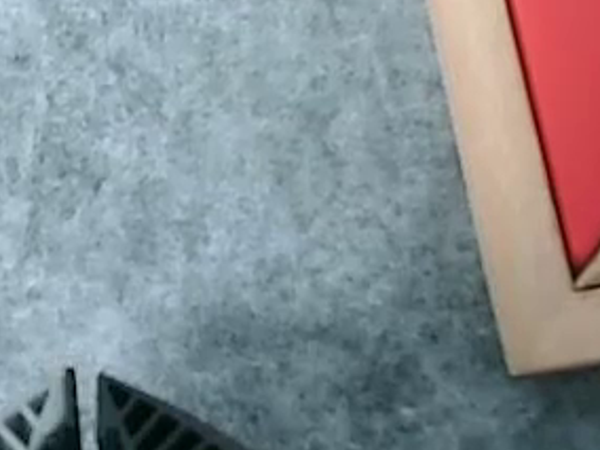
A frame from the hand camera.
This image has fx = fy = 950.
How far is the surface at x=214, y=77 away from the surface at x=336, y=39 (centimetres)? Around 2.0cm.
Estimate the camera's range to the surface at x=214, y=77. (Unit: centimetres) Around 15.2cm.
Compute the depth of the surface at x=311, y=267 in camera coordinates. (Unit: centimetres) Around 14.3cm.
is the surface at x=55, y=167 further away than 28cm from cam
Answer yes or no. No.
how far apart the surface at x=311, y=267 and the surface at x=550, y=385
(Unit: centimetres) Around 3.7cm.
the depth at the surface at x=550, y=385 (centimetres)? Around 13.5cm.
